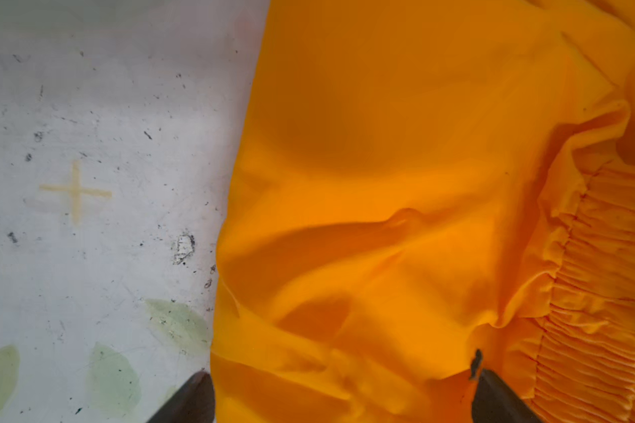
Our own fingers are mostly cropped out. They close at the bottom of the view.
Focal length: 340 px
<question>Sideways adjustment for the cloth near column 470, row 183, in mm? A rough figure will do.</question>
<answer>62 to the right</answer>
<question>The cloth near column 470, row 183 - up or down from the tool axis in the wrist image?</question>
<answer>up</answer>
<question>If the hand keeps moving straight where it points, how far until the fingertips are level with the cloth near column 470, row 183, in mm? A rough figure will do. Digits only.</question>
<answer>88</answer>
